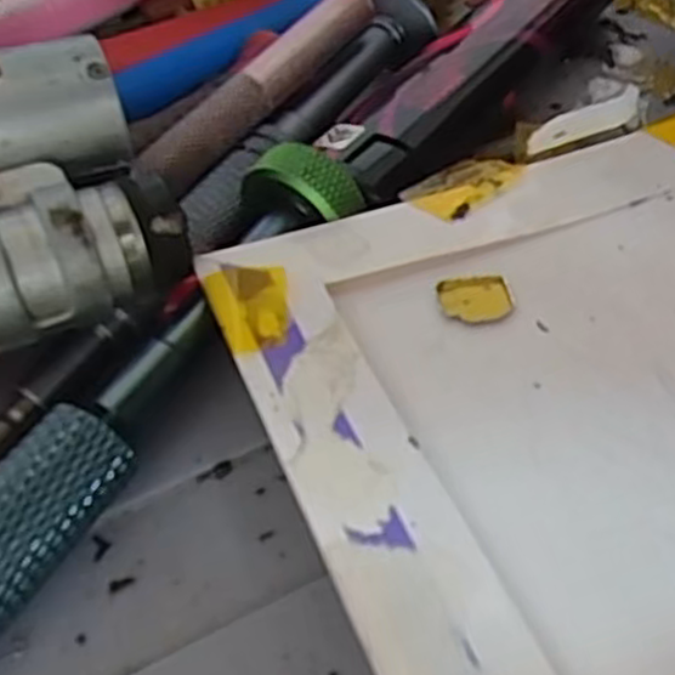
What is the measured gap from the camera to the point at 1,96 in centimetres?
11.5

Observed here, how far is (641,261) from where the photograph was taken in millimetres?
116

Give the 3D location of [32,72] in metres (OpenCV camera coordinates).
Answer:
(-0.037, -0.033, 0.115)

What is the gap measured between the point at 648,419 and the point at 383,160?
60mm

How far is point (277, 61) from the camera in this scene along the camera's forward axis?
0.14 meters

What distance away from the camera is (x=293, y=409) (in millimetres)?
100

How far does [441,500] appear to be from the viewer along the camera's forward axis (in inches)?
3.47

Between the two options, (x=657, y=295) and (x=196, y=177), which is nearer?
(x=657, y=295)

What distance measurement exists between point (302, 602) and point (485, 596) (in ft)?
0.08

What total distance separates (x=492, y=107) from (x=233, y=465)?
0.239 feet

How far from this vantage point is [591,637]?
7.9cm

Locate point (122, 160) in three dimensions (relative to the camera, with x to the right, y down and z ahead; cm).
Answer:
(-2.8, -2.4, 12.3)

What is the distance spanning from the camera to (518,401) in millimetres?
100

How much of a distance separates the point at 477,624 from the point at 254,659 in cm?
2.8

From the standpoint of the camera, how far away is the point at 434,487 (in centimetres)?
8.9

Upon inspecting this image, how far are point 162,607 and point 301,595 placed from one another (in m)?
0.02

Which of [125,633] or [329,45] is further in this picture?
[329,45]

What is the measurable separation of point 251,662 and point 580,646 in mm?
35

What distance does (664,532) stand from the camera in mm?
86

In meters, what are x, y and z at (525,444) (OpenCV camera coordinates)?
(0.020, 0.011, 0.095)
